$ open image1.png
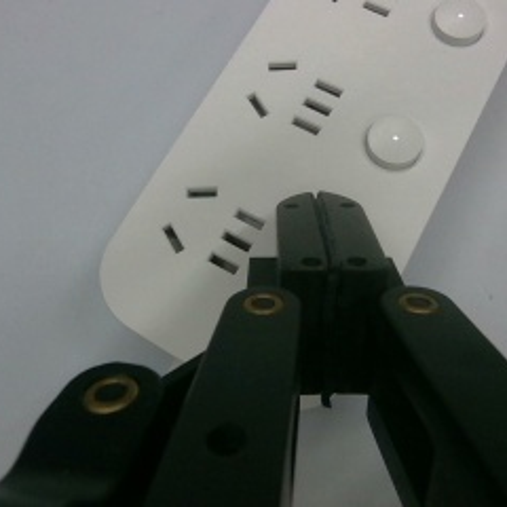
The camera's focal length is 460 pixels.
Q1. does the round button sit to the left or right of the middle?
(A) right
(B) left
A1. A

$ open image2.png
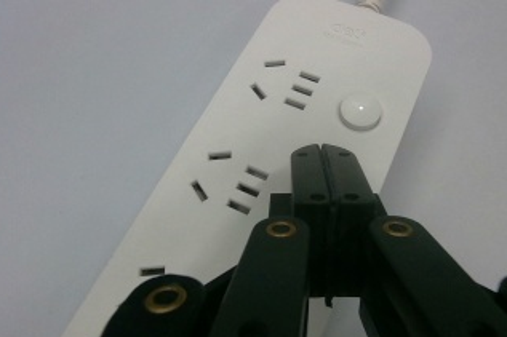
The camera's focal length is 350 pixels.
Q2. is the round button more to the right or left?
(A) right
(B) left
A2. A

